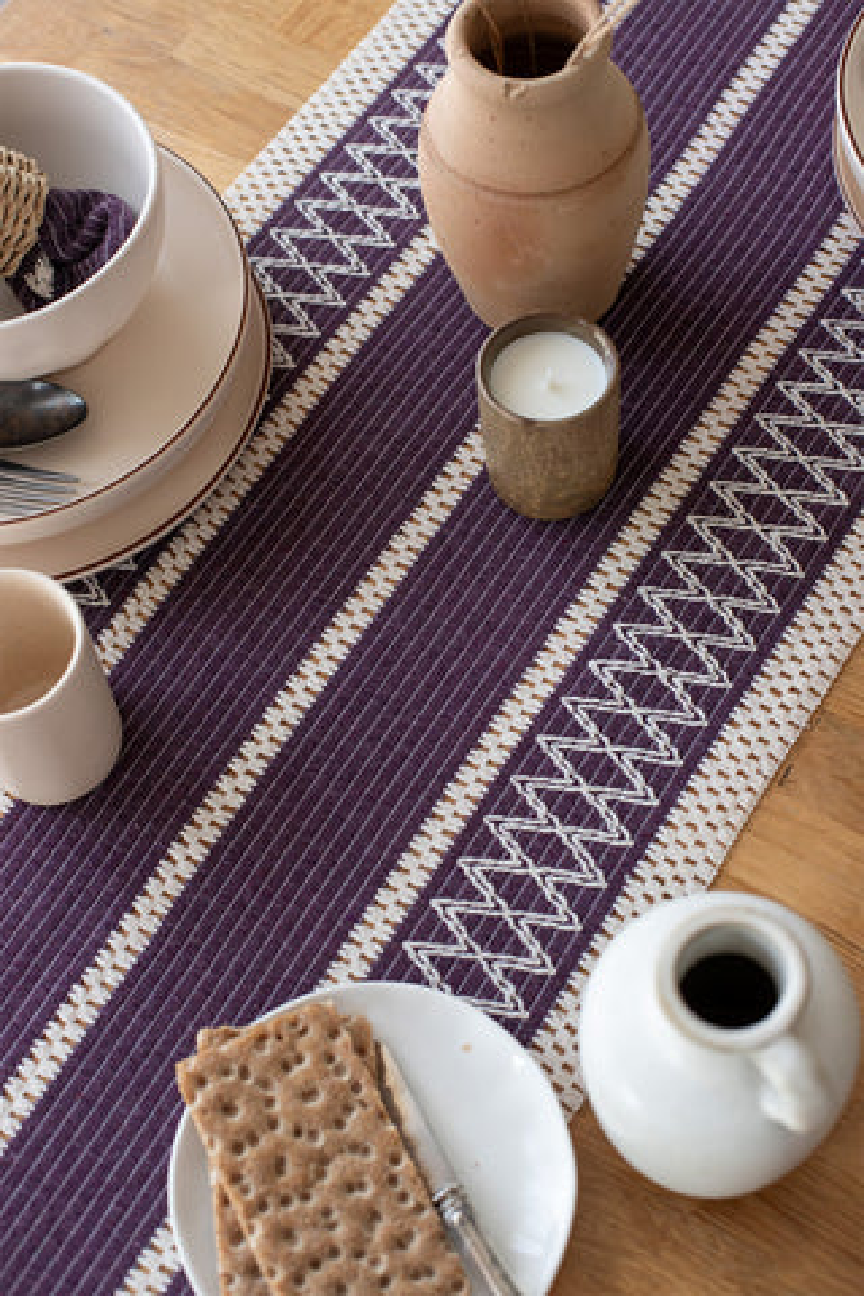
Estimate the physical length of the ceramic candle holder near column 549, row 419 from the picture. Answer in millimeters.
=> About 93 mm
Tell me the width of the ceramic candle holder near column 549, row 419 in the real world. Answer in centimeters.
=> About 6.2 cm
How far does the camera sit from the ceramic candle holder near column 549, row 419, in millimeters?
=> About 1221 mm
